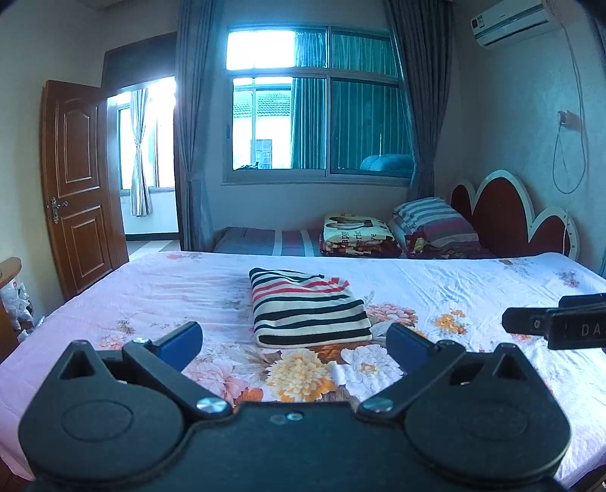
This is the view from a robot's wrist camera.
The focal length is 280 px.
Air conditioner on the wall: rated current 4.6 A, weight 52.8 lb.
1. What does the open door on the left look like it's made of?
Brown wood
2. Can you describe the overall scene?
This is a bedroom seen from just above a bed, with a black gripper in the foreground and a folded striped cloth item lying on the sheet. Behind it are folded bedding, a curtained window and an open door on the left. An air conditioner is mounted high on the wall at the right.
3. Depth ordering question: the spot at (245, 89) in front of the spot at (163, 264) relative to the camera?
no
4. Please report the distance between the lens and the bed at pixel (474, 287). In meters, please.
roughly 0.71 m
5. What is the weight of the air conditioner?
52.8 lb
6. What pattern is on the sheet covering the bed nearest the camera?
Large printed flowers
